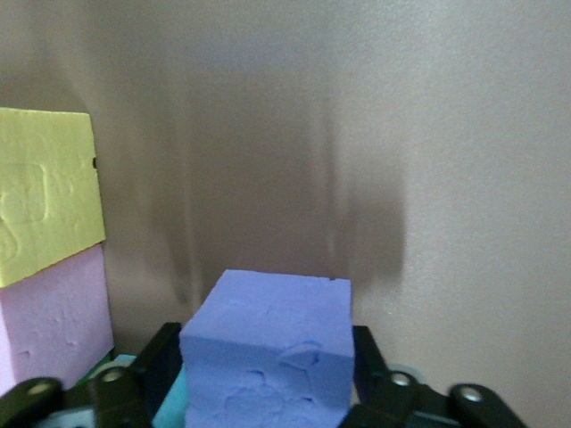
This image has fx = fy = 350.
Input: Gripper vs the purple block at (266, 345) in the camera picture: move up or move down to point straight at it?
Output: Up
